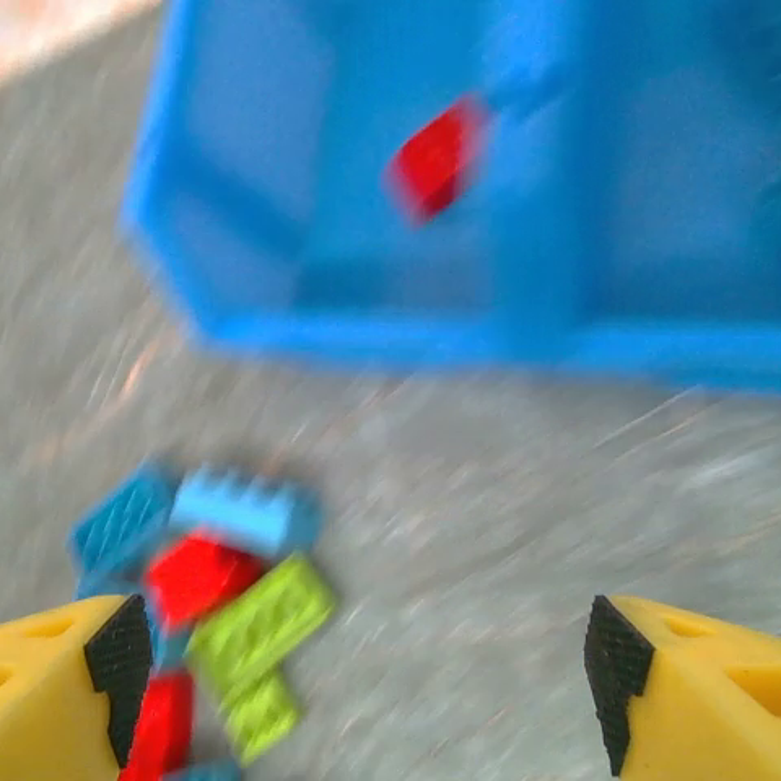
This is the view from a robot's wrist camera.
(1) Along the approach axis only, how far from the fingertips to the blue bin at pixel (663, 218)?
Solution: 201 mm
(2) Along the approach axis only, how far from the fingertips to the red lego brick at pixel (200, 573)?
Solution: 158 mm
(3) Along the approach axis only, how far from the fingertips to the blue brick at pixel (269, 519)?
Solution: 161 mm
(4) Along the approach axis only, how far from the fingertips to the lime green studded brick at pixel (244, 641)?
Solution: 143 mm
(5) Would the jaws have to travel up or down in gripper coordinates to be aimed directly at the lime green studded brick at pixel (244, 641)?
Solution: down
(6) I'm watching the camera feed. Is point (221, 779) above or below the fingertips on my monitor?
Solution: below
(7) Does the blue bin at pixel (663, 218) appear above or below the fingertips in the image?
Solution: above
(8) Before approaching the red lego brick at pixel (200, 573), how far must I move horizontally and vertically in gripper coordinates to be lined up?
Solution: 76 mm left, 135 mm down
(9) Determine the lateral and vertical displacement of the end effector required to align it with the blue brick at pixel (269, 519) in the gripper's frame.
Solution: 43 mm left, 106 mm down
